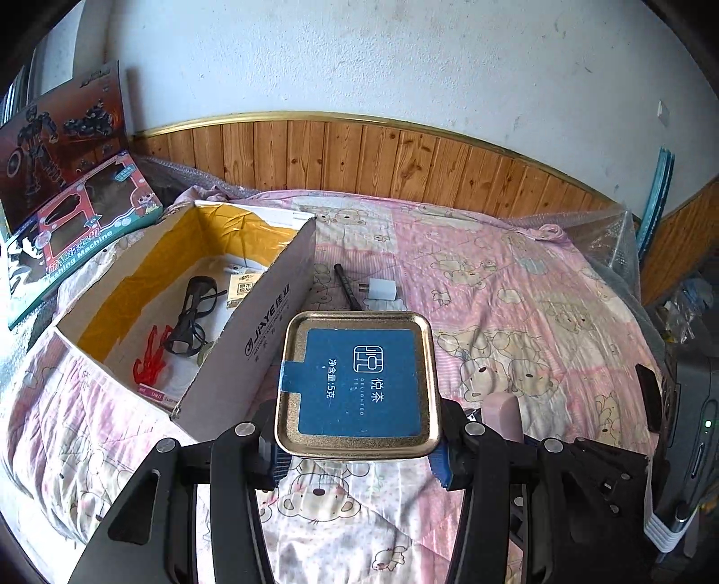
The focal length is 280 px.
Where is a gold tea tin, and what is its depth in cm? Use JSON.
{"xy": [358, 376], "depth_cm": 8.4}
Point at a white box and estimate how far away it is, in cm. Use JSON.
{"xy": [140, 293], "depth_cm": 29.6}
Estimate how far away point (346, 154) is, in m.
0.600
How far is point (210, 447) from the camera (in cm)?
7.0
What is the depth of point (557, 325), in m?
0.419
